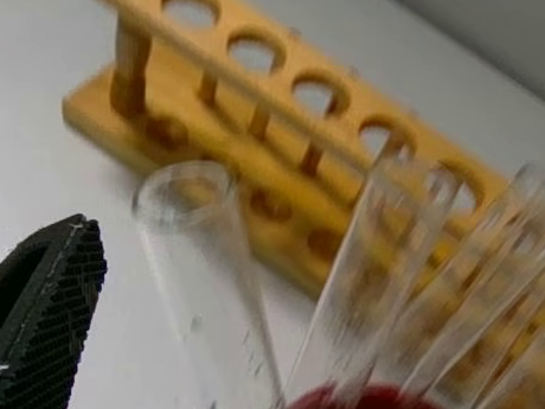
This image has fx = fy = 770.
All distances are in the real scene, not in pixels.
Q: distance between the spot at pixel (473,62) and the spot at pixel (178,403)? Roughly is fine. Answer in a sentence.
It's about 287 mm.
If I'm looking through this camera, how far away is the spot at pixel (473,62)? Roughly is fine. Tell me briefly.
Approximately 469 mm.
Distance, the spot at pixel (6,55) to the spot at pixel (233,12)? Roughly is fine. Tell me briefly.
Estimated: 135 mm.
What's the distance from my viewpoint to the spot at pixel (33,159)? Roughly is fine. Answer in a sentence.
It's 344 mm away.
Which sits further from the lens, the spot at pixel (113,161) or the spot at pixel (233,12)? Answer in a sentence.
The spot at pixel (113,161) is the farther one.
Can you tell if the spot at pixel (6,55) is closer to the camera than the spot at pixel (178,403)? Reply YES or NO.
NO.
